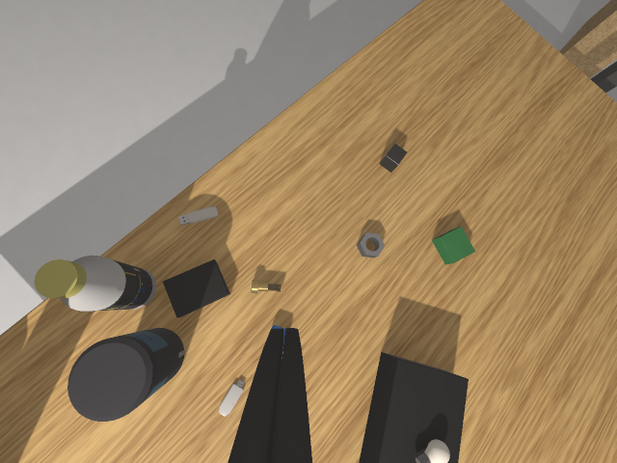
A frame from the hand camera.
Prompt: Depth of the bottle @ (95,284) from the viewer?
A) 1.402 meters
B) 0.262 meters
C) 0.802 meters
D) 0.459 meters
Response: B) 0.262 meters

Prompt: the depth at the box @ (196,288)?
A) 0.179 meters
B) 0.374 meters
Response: B) 0.374 meters

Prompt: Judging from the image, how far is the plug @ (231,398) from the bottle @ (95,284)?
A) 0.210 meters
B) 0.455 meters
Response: A) 0.210 meters

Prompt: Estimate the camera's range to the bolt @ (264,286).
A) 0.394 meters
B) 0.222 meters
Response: A) 0.394 meters

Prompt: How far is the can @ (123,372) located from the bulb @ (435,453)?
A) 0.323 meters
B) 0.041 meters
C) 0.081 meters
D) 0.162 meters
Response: A) 0.323 meters

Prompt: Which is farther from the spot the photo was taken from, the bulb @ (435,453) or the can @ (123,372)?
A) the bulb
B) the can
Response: A) the bulb

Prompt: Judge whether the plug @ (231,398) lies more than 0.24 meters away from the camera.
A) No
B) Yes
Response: B) Yes

